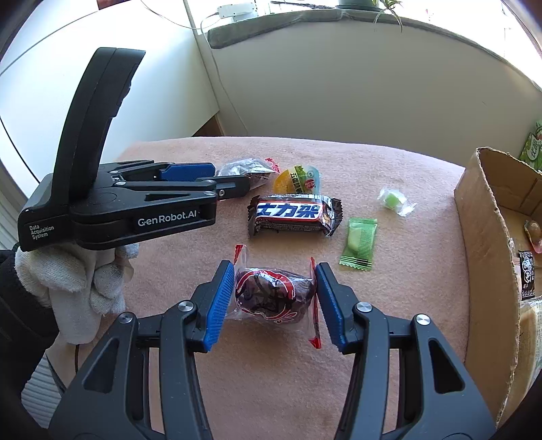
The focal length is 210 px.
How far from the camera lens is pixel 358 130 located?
58.5cm

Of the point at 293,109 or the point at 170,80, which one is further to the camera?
the point at 293,109

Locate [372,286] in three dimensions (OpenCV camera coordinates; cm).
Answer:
(7.2, 5.2, 13.1)

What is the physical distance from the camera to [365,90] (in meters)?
0.473

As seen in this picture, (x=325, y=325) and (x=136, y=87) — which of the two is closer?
(x=325, y=325)

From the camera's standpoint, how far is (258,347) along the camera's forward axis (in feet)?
0.397

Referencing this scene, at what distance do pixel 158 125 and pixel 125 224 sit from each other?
21.42 inches

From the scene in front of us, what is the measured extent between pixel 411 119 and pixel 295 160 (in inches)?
20.25

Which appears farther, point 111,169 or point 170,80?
point 170,80

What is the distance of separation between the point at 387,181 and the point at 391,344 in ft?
0.536

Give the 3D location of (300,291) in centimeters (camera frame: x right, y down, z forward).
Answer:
(1.5, 4.1, 10.3)

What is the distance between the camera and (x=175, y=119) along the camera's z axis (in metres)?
0.546

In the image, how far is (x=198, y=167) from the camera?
0.190 meters

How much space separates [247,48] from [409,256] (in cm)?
65.8

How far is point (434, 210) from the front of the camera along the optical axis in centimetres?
15.2

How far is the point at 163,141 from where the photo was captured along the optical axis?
34.6cm

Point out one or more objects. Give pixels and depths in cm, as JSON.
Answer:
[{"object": "red-wrapped snack", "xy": [273, 294], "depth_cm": 10.2}]

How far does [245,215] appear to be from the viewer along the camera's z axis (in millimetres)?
195
